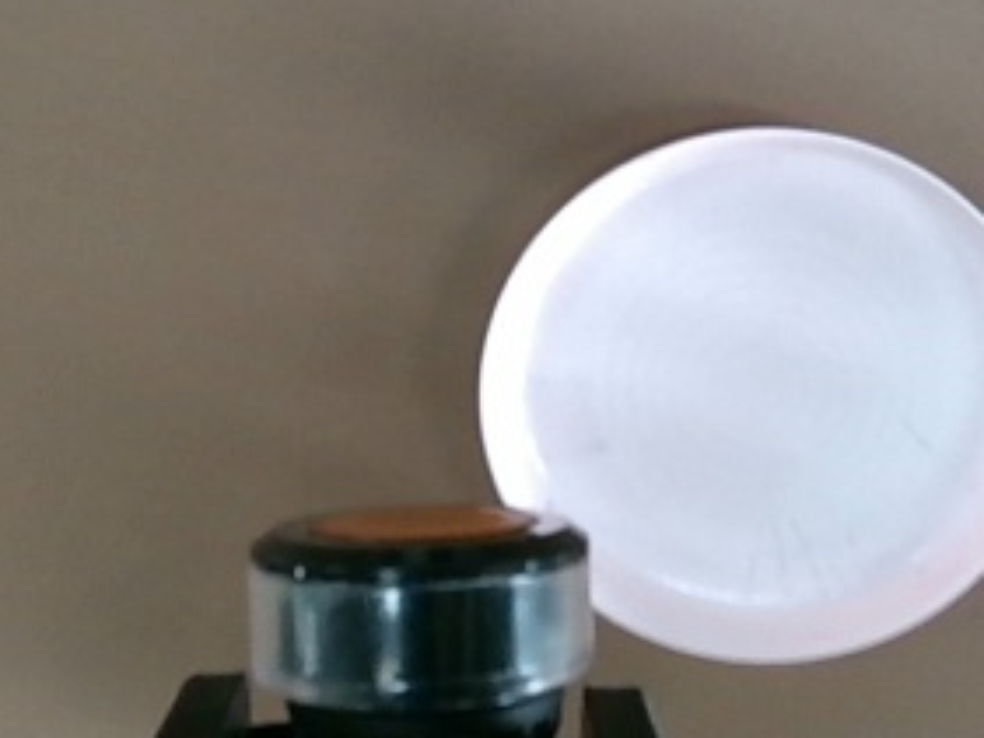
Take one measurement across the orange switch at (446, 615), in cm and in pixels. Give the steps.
Actual size ≈ 3.6 cm
Edges: (250, 615), (593, 615)
Size in the image = 593 - 250 = 343 px
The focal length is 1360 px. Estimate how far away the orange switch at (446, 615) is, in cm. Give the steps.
Depth = focal length * actual size / size in the image = 1360 * 3.6 / 343 = 14.3 cm
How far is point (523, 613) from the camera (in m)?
0.135
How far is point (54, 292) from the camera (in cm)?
47.6
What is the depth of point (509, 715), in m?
0.135
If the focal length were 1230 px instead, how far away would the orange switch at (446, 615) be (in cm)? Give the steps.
Depth = focal length * actual size / size in the image = 1230 * 3.6 / 343 = 12.9 cm
